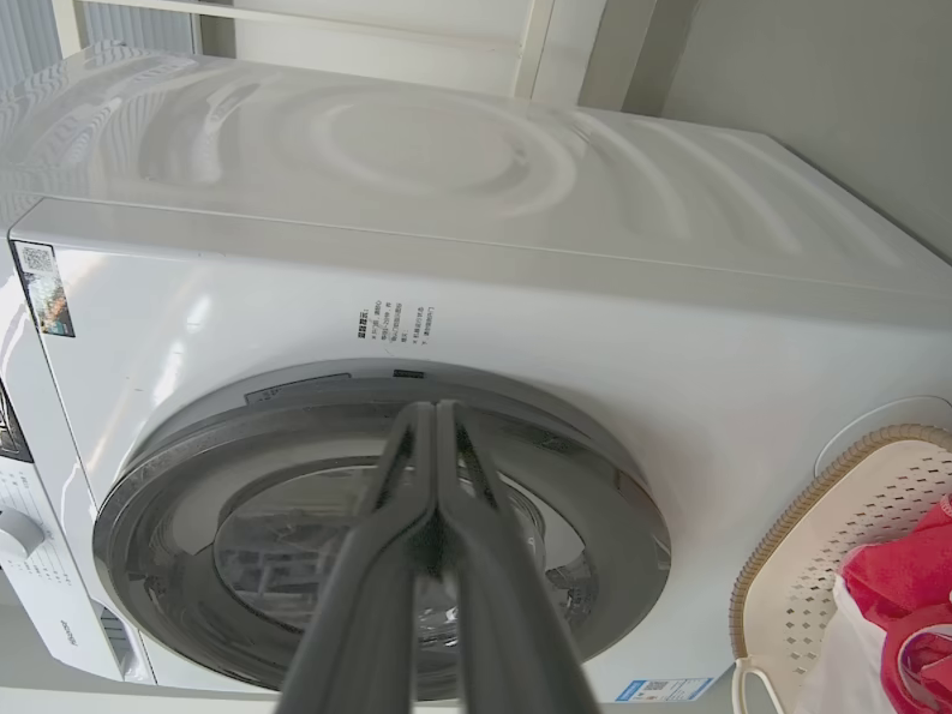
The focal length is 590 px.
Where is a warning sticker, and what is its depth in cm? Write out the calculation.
Location: (650, 689)
Edge pixels: (623, 690), (705, 690)
Span in pixels = 705 - 623 = 82 px
Actual span ≈ 10.8 cm
Distance from the camera = focal length × actual span / span in pixels = 590 × 10.8 / 82 = 77.7 cm
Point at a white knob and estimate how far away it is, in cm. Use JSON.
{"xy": [4, 531], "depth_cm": 56.8}
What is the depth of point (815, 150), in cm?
69.8
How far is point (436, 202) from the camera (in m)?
0.478
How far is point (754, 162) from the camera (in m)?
0.699
